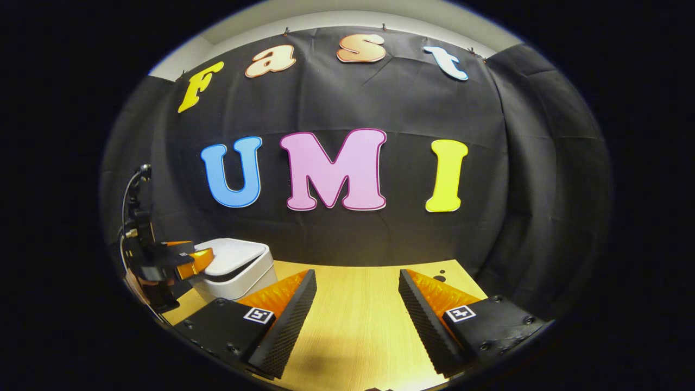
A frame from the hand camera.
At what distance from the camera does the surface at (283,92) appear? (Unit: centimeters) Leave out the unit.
48.2
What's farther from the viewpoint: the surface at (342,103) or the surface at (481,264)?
surface at (481,264)
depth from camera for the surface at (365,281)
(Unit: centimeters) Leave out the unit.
61.5
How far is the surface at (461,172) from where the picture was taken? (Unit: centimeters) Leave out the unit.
54.9
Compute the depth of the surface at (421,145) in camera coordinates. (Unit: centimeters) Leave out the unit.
52.7
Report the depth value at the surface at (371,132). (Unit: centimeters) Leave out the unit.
51.6
